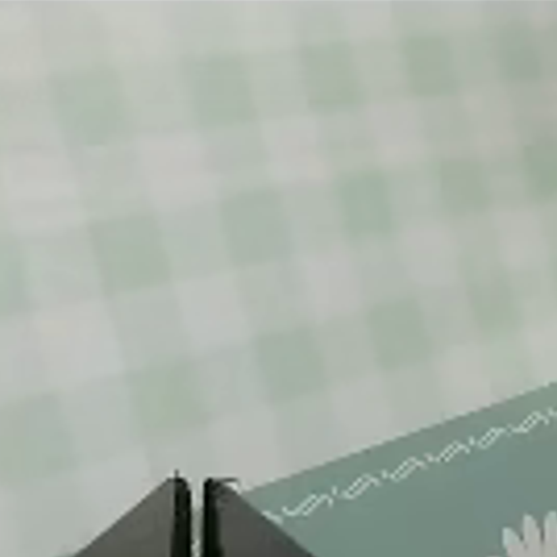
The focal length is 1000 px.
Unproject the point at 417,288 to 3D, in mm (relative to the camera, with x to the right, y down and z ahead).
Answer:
(83, 7, 608)

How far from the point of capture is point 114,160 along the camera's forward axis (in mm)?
520

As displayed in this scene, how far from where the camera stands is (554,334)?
0.661 m

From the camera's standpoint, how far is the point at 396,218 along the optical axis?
61.0 centimetres

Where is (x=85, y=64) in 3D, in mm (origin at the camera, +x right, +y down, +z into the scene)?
(-100, -111, 522)

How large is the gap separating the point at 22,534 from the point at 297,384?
0.173 m

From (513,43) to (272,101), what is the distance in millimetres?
201

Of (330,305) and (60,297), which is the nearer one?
(60,297)

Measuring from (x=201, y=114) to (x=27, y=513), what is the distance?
0.768 feet

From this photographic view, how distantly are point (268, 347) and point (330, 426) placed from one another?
0.190 feet

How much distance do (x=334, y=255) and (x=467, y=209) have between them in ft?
0.357

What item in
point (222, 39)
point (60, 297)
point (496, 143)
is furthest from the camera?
point (496, 143)

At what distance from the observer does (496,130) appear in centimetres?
66.7

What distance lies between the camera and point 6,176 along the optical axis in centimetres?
48.8

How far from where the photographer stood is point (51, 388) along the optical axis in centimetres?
47.8

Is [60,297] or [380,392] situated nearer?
[60,297]

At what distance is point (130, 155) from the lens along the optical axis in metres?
0.525

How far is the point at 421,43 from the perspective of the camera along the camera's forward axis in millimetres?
647

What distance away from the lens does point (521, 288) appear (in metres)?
0.652

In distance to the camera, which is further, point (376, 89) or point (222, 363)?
point (376, 89)

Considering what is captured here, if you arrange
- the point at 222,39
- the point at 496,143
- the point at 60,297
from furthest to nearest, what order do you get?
the point at 496,143, the point at 222,39, the point at 60,297

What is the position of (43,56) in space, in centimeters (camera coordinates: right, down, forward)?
(-11.9, -11.3, 51.1)

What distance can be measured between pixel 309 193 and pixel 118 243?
12.5cm
